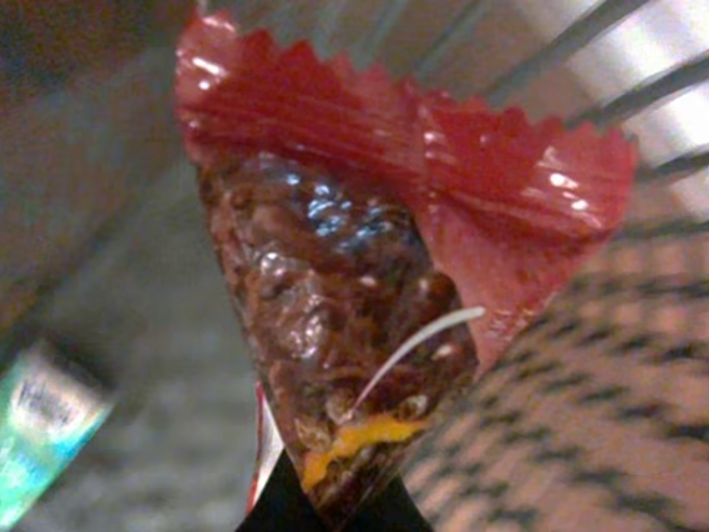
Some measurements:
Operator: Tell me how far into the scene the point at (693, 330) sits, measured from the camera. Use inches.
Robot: Depth: 8.8 in.
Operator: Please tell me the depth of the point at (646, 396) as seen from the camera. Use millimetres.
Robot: Roughly 218 mm.
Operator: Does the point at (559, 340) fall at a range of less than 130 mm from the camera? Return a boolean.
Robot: False
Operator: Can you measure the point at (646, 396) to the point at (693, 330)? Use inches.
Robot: They're about 1.5 in apart.
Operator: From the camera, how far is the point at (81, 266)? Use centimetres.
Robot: Its depth is about 25.4 cm.
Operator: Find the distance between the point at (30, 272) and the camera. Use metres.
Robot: Roughly 0.220 m.
